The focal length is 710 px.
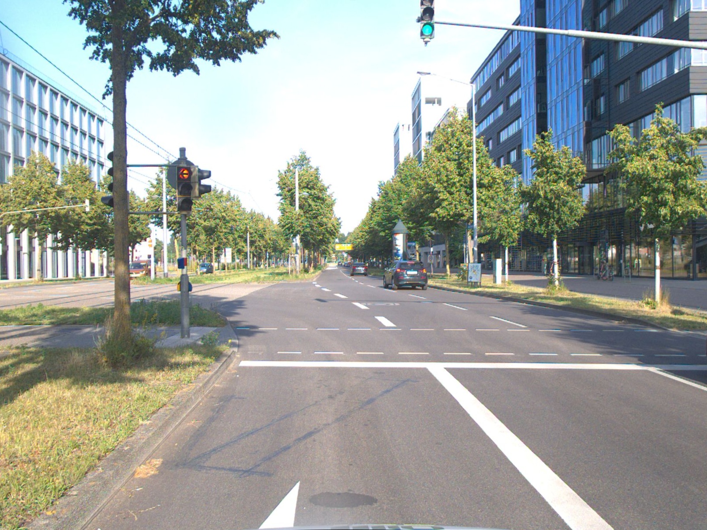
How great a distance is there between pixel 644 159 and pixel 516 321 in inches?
209

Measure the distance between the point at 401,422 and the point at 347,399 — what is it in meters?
1.26

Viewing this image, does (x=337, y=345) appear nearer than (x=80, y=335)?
Yes

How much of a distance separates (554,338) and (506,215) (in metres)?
23.5

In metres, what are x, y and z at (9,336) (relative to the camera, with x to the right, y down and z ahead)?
(-6.73, 1.33, 13.90)

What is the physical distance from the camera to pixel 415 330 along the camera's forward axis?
1555 centimetres

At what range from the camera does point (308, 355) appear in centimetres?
1153

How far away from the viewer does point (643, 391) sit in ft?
27.9

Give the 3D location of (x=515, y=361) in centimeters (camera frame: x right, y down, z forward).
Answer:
(242, 138, 1070)

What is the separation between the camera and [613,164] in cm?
2091

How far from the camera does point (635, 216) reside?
20.2m

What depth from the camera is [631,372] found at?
995 centimetres

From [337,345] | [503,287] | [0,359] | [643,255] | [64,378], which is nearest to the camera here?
[64,378]

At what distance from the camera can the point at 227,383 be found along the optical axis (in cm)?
886

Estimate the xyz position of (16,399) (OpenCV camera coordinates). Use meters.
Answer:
(-3.46, 1.32, 7.30)

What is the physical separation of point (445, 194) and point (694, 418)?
37.6m

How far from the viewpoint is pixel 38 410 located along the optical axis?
21.5 feet

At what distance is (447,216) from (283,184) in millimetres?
24258

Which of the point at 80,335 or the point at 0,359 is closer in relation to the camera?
the point at 0,359

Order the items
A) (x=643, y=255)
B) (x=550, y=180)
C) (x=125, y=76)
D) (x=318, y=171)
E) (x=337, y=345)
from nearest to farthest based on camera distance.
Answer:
(x=125, y=76) → (x=337, y=345) → (x=550, y=180) → (x=643, y=255) → (x=318, y=171)

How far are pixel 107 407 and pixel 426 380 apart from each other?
4114mm

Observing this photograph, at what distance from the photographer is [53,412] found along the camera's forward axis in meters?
6.43
